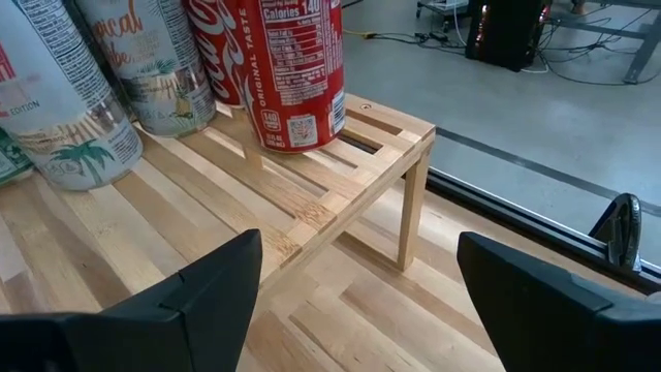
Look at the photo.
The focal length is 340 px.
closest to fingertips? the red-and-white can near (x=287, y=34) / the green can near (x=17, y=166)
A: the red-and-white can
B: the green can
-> A
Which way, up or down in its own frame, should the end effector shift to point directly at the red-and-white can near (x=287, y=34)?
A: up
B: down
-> A
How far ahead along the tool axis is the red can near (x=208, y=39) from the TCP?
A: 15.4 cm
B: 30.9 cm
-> A
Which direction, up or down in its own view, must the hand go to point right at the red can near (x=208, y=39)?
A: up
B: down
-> A
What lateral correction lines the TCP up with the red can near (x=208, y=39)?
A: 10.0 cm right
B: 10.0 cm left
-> B
